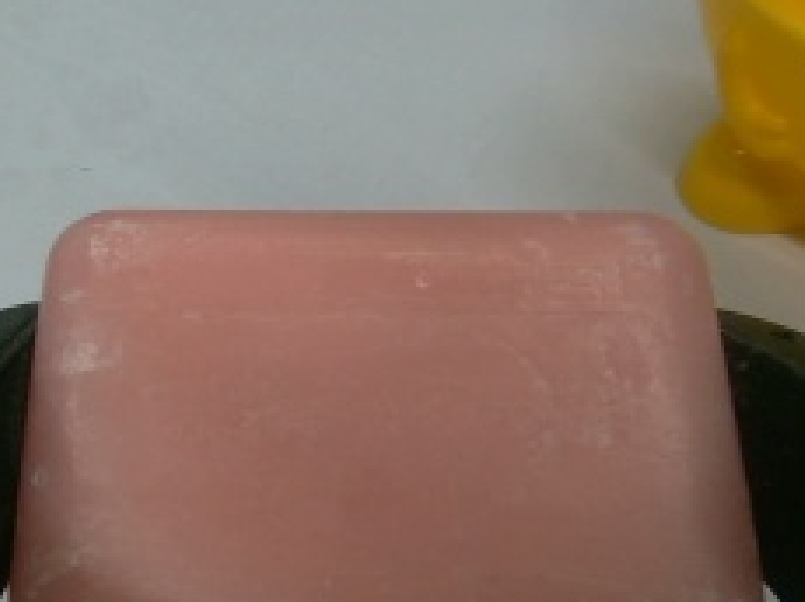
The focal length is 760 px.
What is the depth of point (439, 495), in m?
0.076
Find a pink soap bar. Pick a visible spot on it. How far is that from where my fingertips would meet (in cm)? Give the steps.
Where the fingertips would meet: at (362, 376), depth ≈ 11.2 cm
Pink soap bar: at (383, 488), depth ≈ 7.6 cm
Ahead = object depth - fingertip depth = 7.6 - 11.2 = -3.6 cm
Right of the fingertips ≈ -0.1 cm
Down from the fingertips ≈ 0.9 cm
Total distance = √(ahead² + right² + down²) = √((-3.6)² + (-0.1)² + 0.9²) = 3.7 cm
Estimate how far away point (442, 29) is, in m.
0.216
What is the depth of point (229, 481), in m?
0.077
